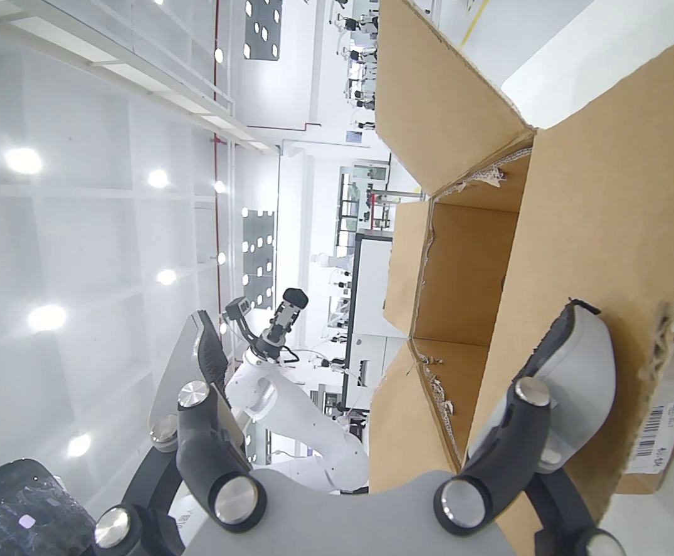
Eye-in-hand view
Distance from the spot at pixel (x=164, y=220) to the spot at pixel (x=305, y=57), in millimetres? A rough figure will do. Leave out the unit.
3541
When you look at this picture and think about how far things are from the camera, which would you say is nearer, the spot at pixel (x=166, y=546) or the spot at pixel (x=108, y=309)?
spot at pixel (x=166, y=546)
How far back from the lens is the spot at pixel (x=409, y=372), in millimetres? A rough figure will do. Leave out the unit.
395
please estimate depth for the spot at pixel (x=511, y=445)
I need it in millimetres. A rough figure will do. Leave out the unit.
65
